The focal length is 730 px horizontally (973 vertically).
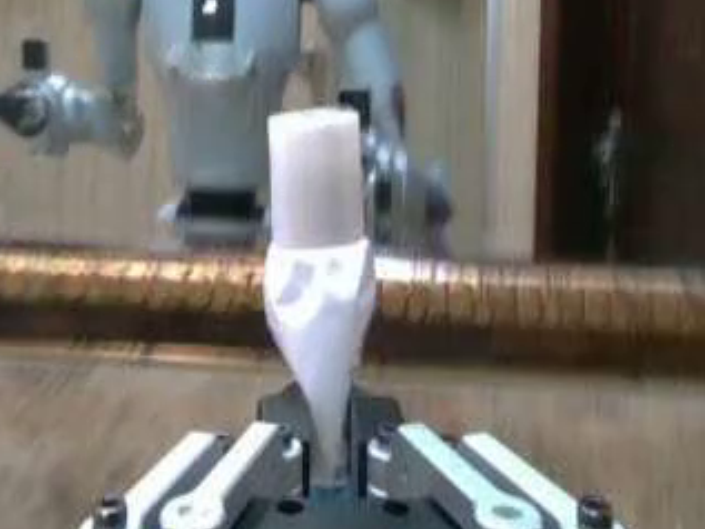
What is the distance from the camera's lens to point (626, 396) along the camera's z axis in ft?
1.511

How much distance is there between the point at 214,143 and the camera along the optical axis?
910 mm

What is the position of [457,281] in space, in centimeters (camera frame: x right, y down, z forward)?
(6.1, 0.7, 43.9)

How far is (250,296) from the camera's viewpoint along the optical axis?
438 mm

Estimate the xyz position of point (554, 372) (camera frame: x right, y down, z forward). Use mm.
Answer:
(122, 48, 459)

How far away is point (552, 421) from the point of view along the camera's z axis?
0.462 metres

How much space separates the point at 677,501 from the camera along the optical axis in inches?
18.41

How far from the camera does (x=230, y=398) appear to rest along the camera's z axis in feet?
1.506

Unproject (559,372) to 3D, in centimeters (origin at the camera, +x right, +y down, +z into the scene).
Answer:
(12.4, 4.8, 45.9)

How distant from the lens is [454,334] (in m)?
0.449

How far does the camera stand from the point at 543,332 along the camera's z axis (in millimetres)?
450

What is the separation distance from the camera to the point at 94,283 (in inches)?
17.25
